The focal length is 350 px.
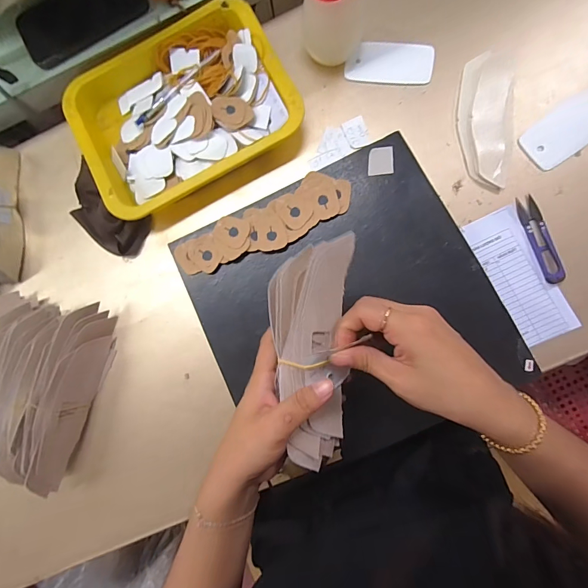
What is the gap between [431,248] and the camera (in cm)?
39.2

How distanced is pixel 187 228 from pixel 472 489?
1.474 ft

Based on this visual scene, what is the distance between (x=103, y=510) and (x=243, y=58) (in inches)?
22.35

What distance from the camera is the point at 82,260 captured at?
17.61 inches

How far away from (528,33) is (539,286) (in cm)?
30.0

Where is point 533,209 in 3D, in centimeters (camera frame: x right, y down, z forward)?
(26.8, -9.5, 40.6)

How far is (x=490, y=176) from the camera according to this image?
1.322ft

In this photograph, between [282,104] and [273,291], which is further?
[282,104]

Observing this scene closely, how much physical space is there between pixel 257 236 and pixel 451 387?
251 mm

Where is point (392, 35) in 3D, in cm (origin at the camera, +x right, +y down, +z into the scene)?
(12.0, -31.8, 43.7)

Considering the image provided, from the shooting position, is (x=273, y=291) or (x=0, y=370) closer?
(x=273, y=291)

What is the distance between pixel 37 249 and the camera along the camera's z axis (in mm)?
449

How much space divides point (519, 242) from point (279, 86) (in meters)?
0.322

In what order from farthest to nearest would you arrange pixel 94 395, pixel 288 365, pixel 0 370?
1. pixel 94 395
2. pixel 0 370
3. pixel 288 365

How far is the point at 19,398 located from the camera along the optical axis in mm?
373

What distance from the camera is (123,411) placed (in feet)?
1.385

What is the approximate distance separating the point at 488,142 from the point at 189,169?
1.142 ft

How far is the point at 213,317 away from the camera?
0.402 metres

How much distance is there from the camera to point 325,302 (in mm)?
291

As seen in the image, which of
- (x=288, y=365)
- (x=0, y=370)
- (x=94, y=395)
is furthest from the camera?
(x=94, y=395)

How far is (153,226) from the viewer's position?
44.4 centimetres

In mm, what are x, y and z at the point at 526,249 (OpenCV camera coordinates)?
(258, -50, 403)

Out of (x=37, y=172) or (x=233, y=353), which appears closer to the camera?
(x=233, y=353)
